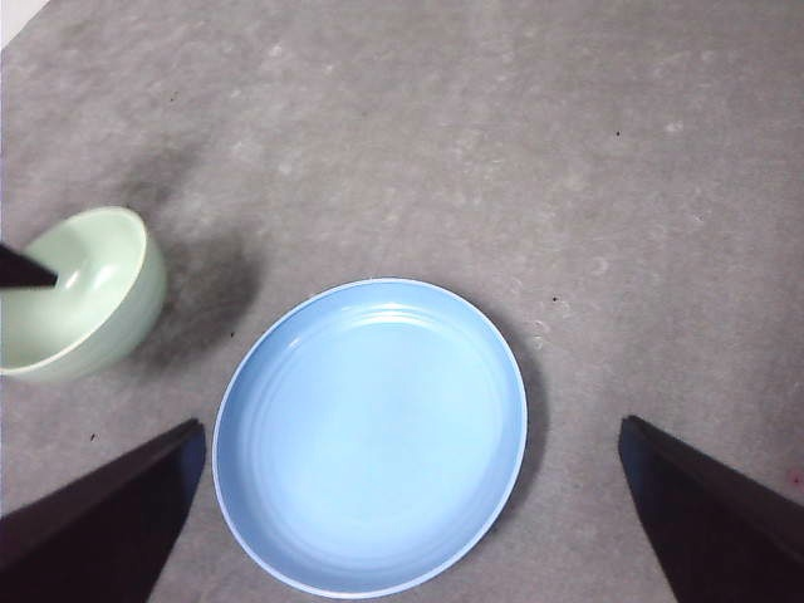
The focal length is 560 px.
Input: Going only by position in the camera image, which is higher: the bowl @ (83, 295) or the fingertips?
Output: The bowl @ (83, 295)
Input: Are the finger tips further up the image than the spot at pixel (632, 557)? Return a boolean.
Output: True
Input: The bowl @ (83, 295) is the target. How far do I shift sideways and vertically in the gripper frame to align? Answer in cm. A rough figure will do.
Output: left by 25, then down by 8
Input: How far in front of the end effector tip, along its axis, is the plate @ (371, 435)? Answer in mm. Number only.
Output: 209
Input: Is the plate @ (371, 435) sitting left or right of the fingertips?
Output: left
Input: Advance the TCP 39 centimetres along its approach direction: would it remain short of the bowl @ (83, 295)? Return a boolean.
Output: False
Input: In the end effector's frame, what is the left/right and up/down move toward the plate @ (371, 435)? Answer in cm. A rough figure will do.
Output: left by 3, then down by 14
